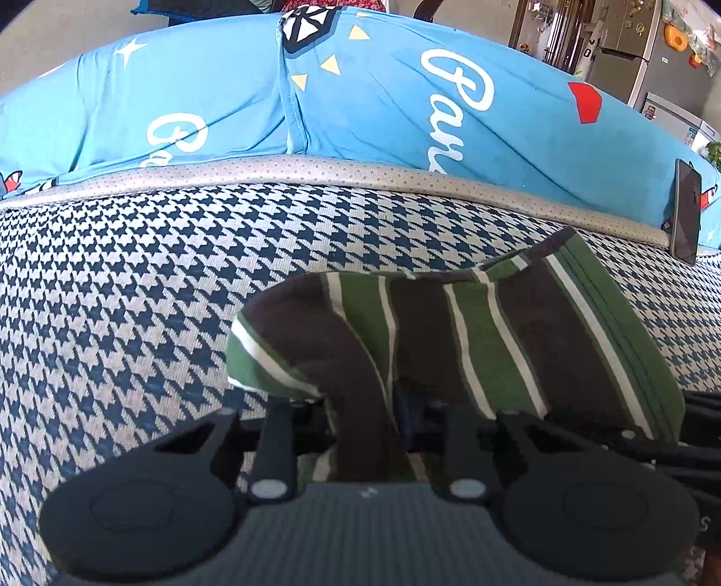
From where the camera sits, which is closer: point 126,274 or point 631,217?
point 126,274

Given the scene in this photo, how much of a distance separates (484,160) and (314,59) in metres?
0.206

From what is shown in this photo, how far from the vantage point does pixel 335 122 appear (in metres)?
0.291

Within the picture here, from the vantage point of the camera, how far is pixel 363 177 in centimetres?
30.1

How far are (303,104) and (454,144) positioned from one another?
0.160 metres

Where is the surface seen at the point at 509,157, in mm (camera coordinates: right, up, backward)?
(156, 169, -321)

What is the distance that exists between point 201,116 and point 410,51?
221 millimetres

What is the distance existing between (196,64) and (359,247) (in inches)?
10.37

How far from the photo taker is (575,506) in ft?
0.154

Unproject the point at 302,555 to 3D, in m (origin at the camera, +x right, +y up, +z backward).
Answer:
(-0.010, -0.039, -0.042)

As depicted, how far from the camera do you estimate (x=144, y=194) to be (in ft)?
0.904

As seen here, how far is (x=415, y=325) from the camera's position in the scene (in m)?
0.169

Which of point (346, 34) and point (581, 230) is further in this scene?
point (581, 230)

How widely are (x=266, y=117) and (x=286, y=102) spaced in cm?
2.7

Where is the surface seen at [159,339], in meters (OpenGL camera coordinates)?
(-0.129, -0.018, -0.179)

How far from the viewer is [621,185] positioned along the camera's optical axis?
33.6 centimetres

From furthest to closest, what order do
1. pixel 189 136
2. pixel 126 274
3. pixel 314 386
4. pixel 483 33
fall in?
1. pixel 483 33
2. pixel 189 136
3. pixel 126 274
4. pixel 314 386

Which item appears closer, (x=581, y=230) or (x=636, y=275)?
(x=636, y=275)

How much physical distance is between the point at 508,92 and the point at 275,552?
15.65 inches

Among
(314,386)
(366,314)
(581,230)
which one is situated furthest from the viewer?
(581,230)

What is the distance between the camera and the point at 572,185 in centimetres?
33.7

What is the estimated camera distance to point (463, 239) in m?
0.269

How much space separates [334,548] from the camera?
0.044 m
